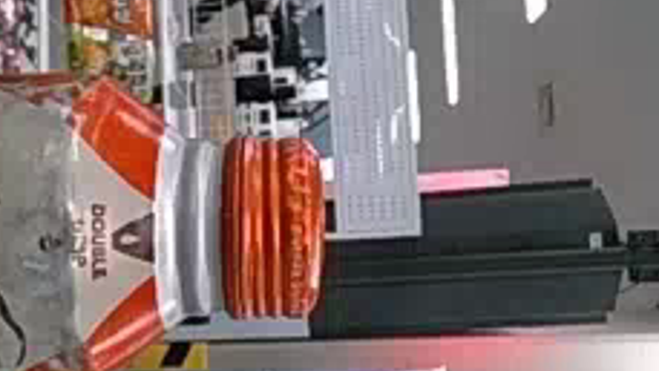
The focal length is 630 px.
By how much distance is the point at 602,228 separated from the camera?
152.1 centimetres

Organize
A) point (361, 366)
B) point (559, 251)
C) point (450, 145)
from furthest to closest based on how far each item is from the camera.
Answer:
point (450, 145), point (361, 366), point (559, 251)

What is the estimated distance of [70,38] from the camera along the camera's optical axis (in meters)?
1.46

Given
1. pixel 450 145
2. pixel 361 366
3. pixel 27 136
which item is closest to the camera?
pixel 27 136

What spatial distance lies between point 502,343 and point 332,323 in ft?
2.92

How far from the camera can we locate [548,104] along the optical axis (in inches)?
164.37

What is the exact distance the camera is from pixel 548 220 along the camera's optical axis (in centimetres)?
154.3

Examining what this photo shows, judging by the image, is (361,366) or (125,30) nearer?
(125,30)

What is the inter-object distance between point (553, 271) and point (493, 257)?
0.14 metres

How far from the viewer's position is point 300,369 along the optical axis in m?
2.18

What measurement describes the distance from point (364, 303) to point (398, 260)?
0.14 m

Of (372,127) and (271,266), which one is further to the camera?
(372,127)

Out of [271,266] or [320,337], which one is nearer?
[271,266]

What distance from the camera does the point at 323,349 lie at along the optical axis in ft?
7.18

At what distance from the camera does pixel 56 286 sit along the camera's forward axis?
0.346 feet

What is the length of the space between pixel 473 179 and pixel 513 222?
0.56 m

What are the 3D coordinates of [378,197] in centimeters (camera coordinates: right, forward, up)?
(10.7, 150.0, -2.9)

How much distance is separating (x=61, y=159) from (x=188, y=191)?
0.03m

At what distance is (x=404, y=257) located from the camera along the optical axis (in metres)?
1.46

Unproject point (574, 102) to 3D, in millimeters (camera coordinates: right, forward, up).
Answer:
(1351, 3831, 462)

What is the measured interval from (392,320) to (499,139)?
12.346 feet

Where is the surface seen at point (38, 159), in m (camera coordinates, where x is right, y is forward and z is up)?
(-0.052, 0.106, 0.005)

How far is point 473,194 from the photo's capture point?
1.61 meters
